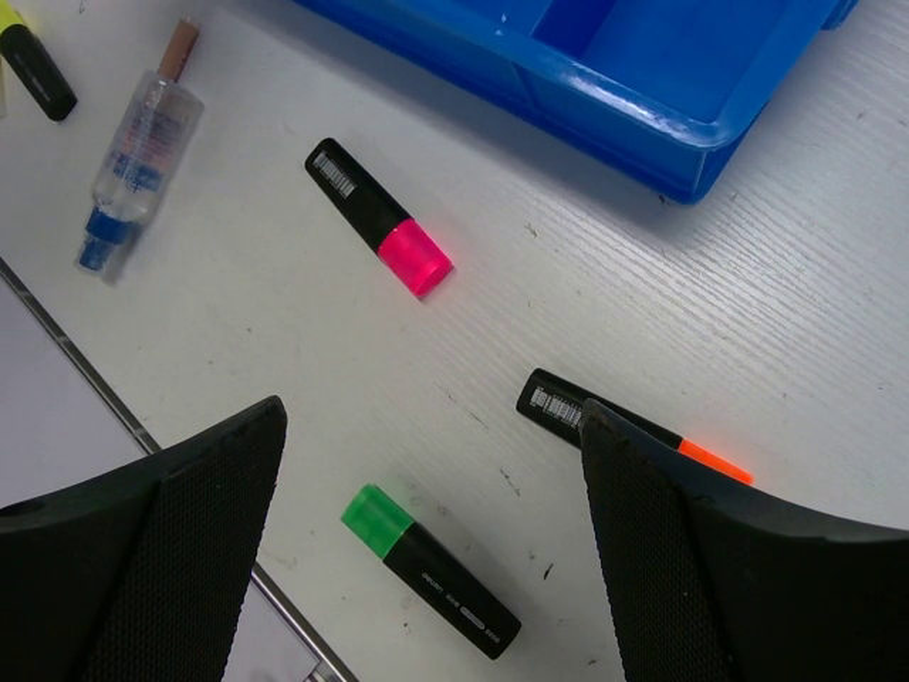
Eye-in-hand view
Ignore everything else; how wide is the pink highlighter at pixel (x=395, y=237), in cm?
2.7

